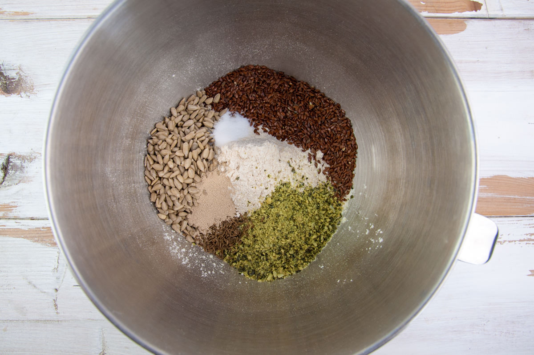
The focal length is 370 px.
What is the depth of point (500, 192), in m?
0.263
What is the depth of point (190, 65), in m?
0.244
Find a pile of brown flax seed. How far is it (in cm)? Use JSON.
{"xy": [292, 116], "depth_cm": 25.2}
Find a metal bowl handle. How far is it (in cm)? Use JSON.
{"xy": [478, 240], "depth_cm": 21.2}
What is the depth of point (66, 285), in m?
0.258
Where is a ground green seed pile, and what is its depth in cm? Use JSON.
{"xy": [286, 232], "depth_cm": 24.2}
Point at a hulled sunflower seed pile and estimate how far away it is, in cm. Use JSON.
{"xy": [181, 159], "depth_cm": 24.3}
